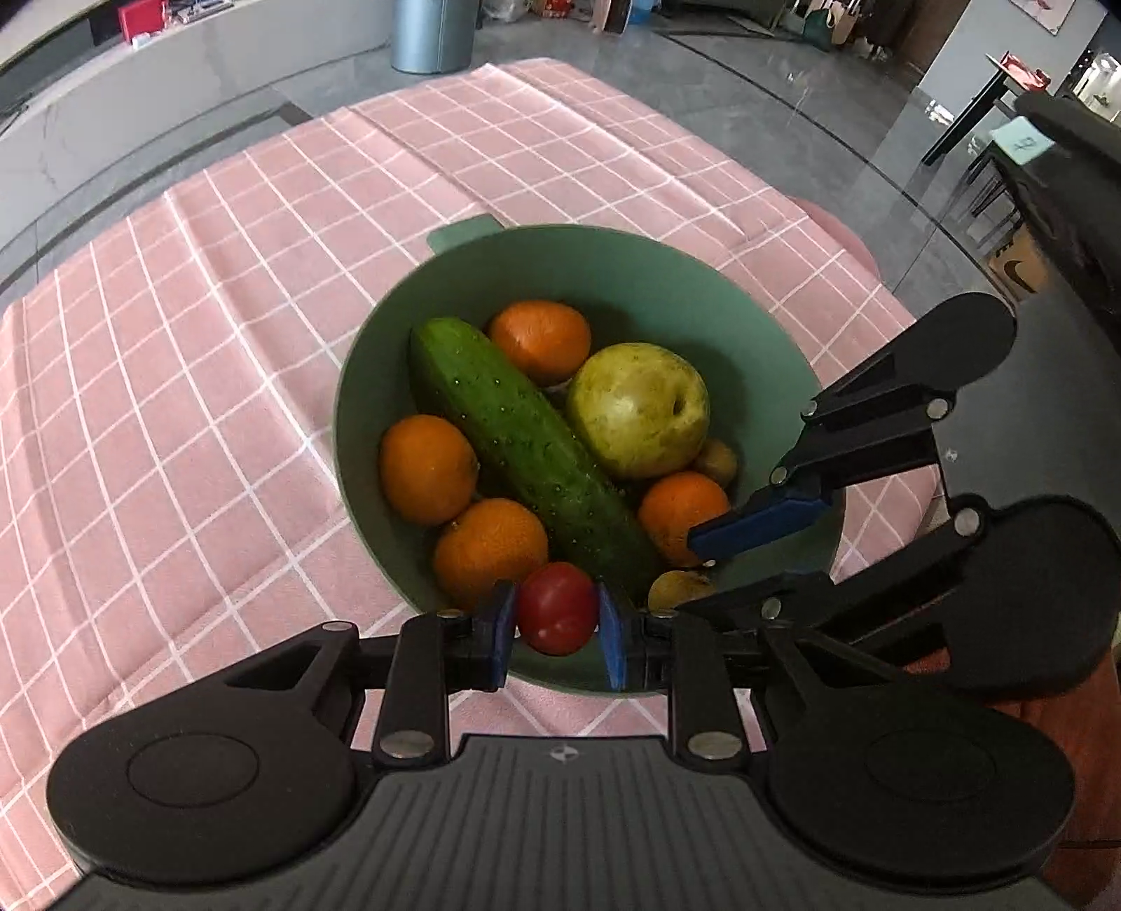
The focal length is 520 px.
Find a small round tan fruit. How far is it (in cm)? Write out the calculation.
Pixel: (679, 586)
Opposite edges: (648, 600), (704, 576)
Size in the image = sqrt((704 - 648)**2 + (600 - 576)**2) = 61 px
Actual size ~ 2.5 cm
Distance = focal length * actual size / size in the image = 520 * 2.5 / 61 = 21.3 cm
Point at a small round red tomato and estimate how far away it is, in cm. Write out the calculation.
Pixel: (558, 605)
Opposite edges: (557, 562), (557, 655)
Size in the image = 655 - 562 = 93 px
Actual size ~ 2.8 cm
Distance = focal length * actual size / size in the image = 520 * 2.8 / 93 = 15.7 cm
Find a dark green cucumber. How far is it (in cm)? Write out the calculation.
Pixel: (461, 374)
Opposite edges: (420, 327), (647, 592)
Size in the image = sqrt((647 - 420)**2 + (592 - 327)**2) = 349 px
Actual size ~ 14.3 cm
Distance = focal length * actual size / size in the image = 520 * 14.3 / 349 = 21.3 cm
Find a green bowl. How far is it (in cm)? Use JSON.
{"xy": [636, 289], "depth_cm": 24.4}
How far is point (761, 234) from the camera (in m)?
0.38
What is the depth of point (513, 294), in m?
0.23
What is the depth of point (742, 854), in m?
0.04
